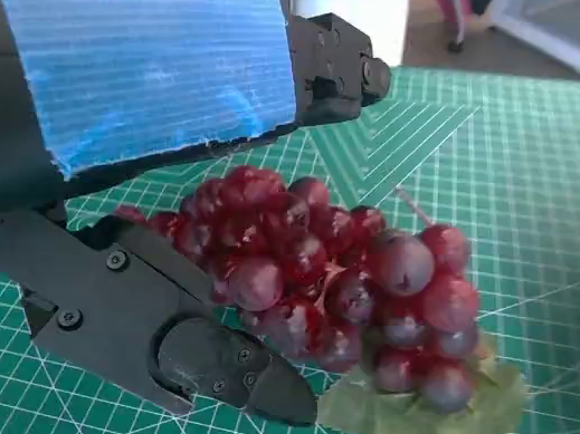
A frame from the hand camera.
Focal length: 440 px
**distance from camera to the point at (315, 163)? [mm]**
248 mm

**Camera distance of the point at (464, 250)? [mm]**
143 mm

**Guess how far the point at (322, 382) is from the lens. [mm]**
168 mm

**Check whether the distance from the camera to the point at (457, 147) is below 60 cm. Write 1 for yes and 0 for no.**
1

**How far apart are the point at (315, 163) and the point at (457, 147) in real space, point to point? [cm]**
8.3 cm

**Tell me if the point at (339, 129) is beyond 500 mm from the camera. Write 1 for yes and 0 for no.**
0

